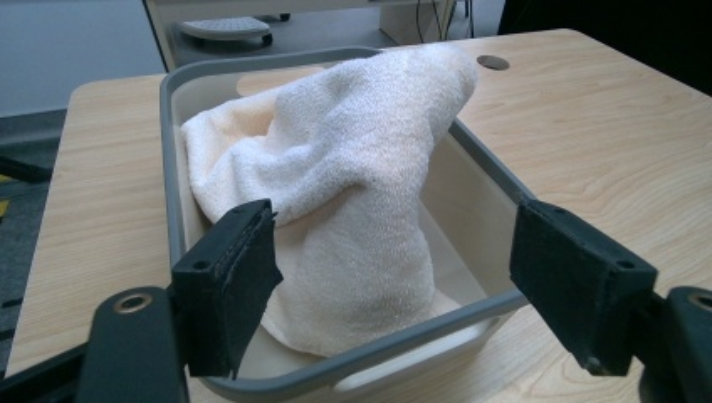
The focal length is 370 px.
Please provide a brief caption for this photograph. Pale towel in a bin between gripper fingers
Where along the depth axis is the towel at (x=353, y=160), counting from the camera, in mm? 160 mm.
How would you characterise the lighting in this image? The scene is lit by soft, fairly even light, with the underside of the towel and the gripper appearing darker.
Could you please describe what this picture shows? A crumpled off-white towel rests in a grey-rimmed plastic bin on a light wood-grain table, with the two black fingers of a gripper in the foreground.
